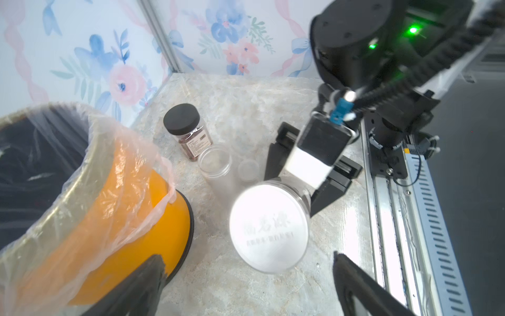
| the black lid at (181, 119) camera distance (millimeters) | 418 |
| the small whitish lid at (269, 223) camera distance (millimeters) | 134 |
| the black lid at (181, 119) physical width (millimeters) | 82 |
